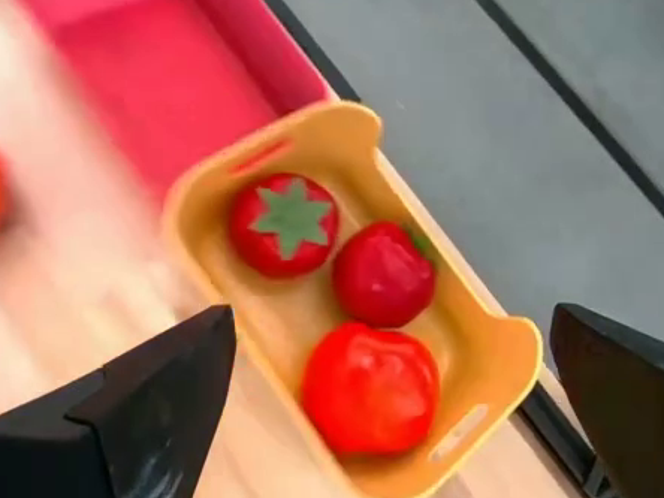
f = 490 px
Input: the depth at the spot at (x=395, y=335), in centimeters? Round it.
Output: 28 cm.
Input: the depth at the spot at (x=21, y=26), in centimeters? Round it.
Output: 34 cm.
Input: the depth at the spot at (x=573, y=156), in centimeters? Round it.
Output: 155 cm.
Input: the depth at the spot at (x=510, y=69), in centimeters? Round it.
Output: 160 cm.
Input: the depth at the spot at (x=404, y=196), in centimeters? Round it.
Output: 31 cm.
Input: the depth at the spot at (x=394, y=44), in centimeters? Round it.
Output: 151 cm.
